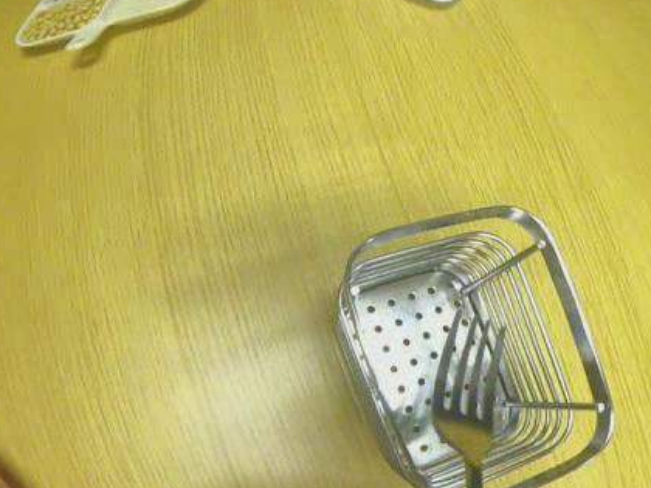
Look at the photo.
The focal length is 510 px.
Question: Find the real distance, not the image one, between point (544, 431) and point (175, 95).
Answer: 12.1 inches

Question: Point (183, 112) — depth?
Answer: 11.8 inches

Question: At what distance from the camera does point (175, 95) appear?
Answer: 12.0 inches

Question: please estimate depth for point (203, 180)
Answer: 11.0 inches

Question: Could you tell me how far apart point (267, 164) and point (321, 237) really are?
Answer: 2.4 inches

